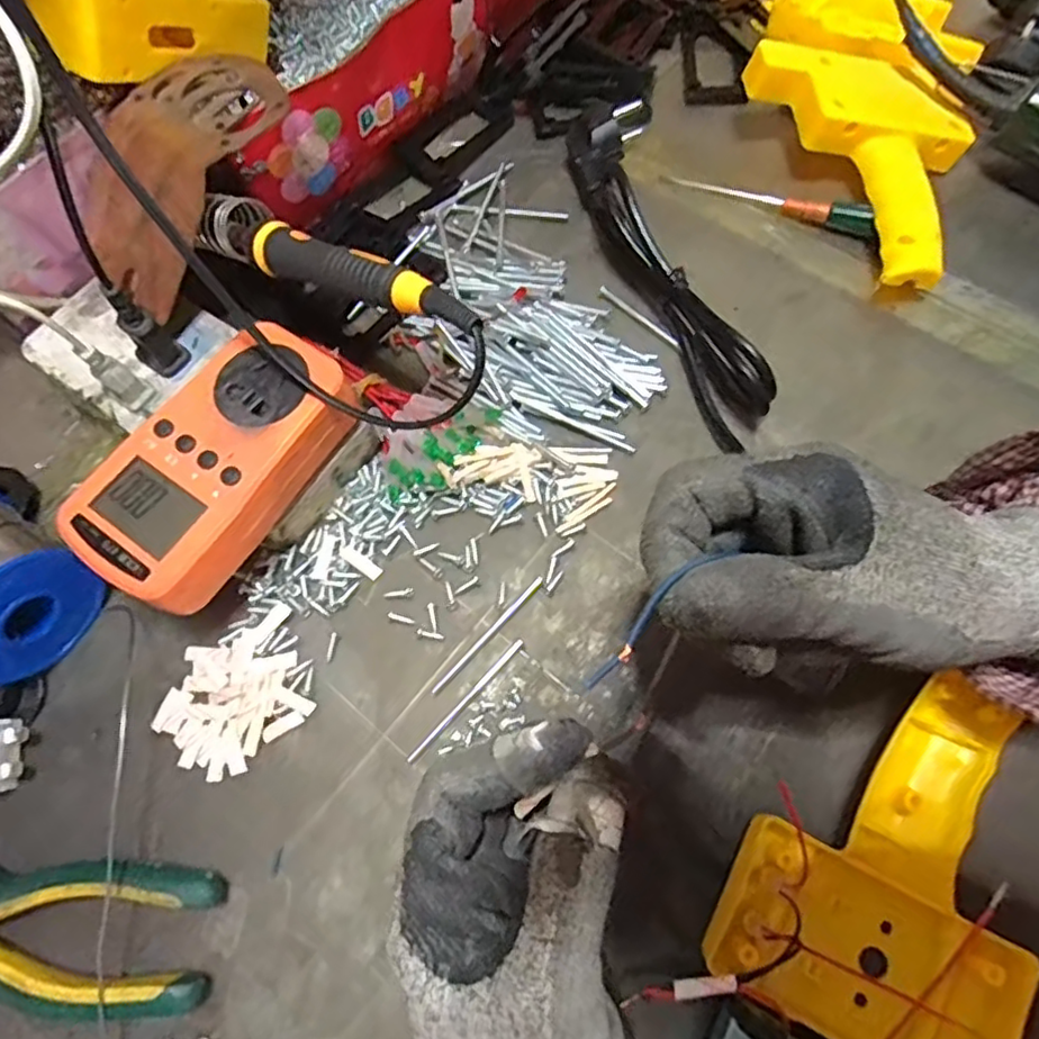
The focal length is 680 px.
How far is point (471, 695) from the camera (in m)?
0.30
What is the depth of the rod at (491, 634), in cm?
31.7
